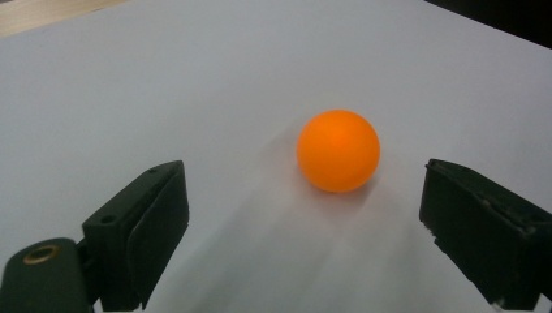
Q: How wide must the gripper open to fit around the orange ball? Round it. Tell me briefly.
A: The orange ball has a width of 4 cm.
Q: Please tell me the depth of the orange ball as seen from the camera. Round it. Tell me briefly.
A: The orange ball appears at a camera distance of 12 cm.
